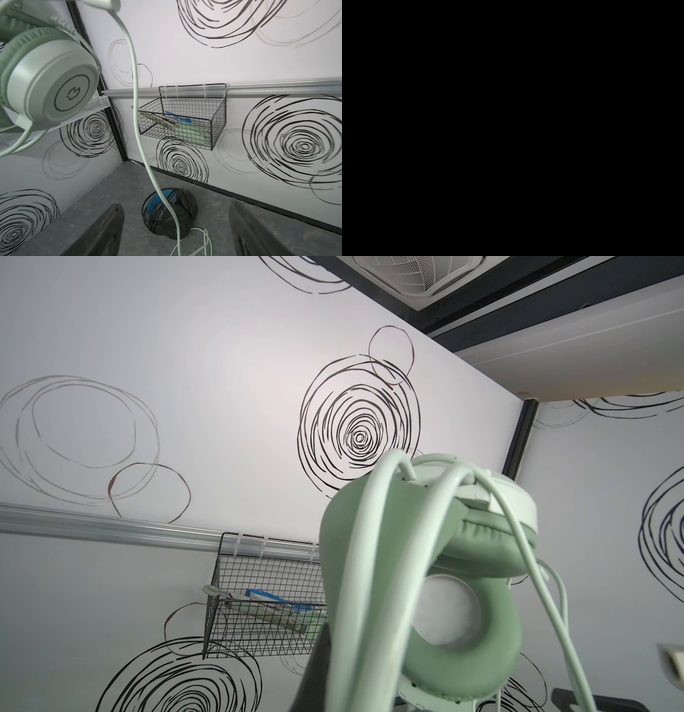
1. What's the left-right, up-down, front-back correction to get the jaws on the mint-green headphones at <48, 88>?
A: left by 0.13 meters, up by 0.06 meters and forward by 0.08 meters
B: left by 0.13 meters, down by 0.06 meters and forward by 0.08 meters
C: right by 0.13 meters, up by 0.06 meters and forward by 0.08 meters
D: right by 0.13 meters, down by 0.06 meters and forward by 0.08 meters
A
